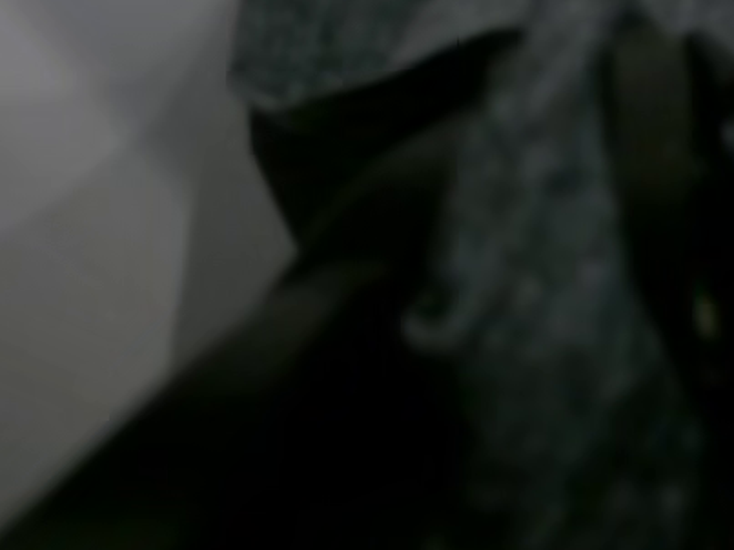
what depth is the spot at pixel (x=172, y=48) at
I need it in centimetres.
It's 22.3 cm away.
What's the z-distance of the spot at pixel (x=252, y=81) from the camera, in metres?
Close to 0.223 m.
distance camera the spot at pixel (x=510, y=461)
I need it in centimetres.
Roughly 8.7 cm.
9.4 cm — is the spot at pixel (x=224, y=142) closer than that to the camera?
no
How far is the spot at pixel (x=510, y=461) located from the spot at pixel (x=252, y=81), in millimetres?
153 mm
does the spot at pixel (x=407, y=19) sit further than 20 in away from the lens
no
